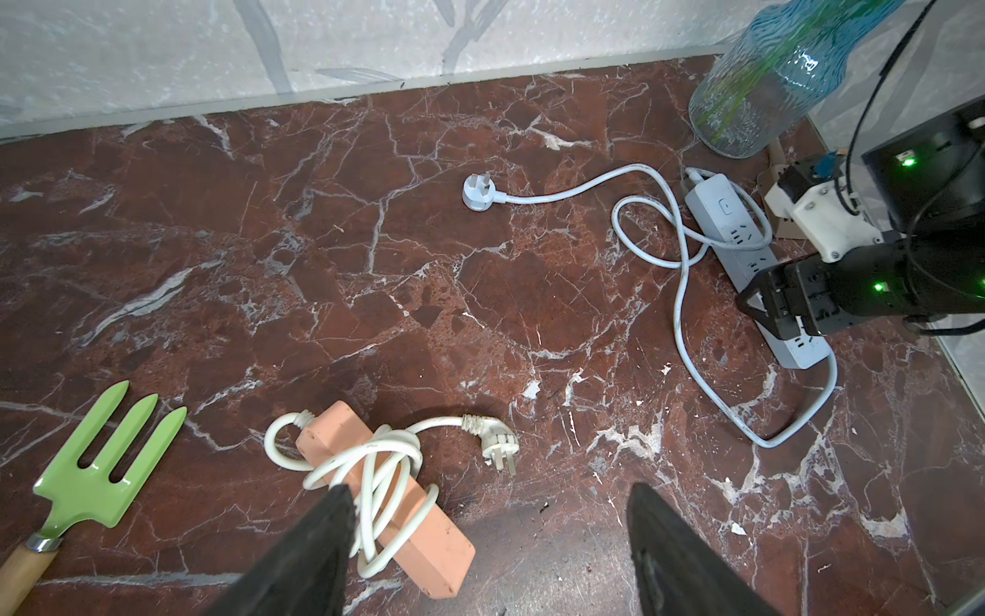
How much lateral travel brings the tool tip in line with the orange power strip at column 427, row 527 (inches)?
left: 2in
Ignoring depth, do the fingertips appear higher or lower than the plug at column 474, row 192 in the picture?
lower
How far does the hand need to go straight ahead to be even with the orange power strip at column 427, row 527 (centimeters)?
10cm
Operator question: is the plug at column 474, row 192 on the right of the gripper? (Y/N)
N
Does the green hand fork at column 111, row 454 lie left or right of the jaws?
left
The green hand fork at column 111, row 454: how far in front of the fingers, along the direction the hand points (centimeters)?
14cm
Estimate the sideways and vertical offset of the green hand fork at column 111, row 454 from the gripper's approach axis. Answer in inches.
left: 12in, down: 5in
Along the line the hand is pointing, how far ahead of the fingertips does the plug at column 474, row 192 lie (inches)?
13in
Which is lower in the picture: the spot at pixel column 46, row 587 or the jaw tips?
the spot at pixel column 46, row 587
